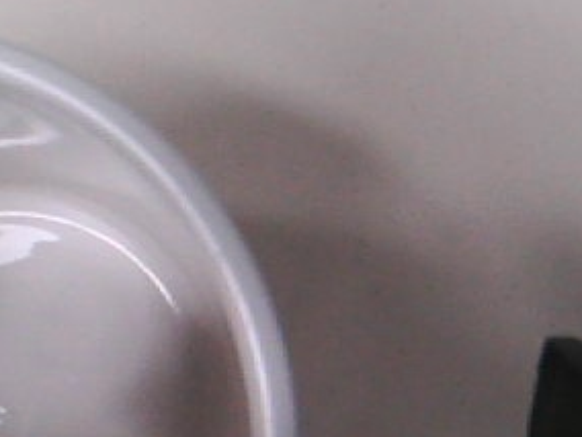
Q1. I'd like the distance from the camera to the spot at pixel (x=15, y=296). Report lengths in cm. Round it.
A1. Close to 19 cm.

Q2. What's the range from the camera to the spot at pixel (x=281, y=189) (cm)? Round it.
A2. Approximately 20 cm.

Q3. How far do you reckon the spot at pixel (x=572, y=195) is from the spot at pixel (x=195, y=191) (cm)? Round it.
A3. ~11 cm

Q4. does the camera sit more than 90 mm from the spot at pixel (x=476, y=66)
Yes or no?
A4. Yes

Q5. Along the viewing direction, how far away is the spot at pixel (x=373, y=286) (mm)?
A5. Looks like 196 mm.

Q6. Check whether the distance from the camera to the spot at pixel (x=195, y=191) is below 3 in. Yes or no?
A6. No

